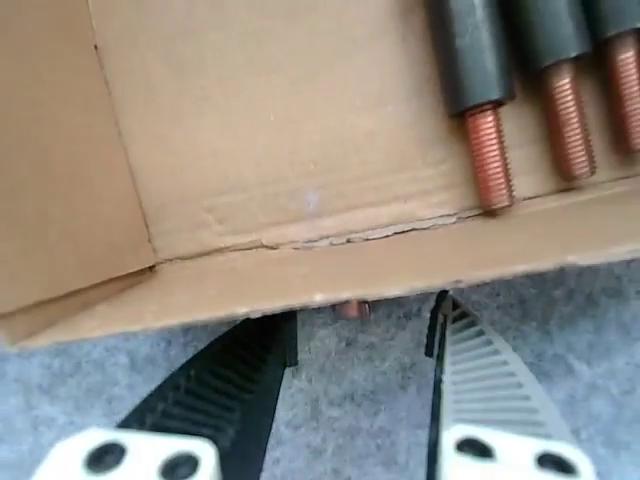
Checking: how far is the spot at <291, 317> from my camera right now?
Close to 12.1 cm.
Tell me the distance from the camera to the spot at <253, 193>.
That's 12.8 cm.
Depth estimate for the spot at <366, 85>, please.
The camera is 12.2 cm from the spot at <366, 85>.
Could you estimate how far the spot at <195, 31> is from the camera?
Somewhere near 12.2 cm.
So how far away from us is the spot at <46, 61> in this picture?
About 10.5 cm from the camera.
